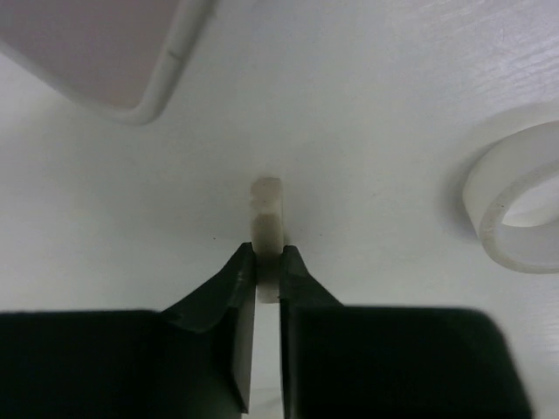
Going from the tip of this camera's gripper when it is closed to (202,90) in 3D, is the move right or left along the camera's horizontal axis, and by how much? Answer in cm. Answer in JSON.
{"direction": "left", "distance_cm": 2.1}

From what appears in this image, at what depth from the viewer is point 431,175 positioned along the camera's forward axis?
12.4cm

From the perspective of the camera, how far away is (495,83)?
3.99 inches

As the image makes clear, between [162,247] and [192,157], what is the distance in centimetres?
5.9

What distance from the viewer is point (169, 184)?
0.472 feet

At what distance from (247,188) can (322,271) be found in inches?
2.27

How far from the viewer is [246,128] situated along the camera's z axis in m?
0.123

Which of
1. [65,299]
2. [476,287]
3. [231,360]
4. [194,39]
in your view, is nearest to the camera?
[231,360]

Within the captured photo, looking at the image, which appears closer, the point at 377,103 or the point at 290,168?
the point at 377,103

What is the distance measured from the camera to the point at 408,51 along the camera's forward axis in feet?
0.326

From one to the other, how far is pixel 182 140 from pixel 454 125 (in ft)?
0.315

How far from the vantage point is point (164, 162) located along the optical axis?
0.450 ft

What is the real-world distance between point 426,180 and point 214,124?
3.17 inches

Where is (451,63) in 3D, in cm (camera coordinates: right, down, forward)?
(5.0, -4.5, 10.0)

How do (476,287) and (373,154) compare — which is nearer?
(373,154)

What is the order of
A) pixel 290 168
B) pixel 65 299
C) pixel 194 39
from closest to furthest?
pixel 194 39
pixel 290 168
pixel 65 299

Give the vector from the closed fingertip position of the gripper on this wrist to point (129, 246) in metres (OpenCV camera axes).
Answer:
(-0.072, 0.000, 0.025)

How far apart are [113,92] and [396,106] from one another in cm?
9.8

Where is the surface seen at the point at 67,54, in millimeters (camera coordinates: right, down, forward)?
(-72, -54, 114)

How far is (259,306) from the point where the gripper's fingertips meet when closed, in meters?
0.055

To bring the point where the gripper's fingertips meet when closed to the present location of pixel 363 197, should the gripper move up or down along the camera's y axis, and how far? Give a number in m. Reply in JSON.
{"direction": "up", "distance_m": 0.023}

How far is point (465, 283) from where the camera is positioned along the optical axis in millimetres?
158

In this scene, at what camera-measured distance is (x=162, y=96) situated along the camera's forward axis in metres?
0.119

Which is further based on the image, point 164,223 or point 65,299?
point 65,299

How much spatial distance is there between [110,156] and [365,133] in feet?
0.333

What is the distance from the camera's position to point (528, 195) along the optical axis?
122 mm

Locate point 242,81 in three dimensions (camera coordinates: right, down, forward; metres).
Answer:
(-0.013, -0.044, 0.112)
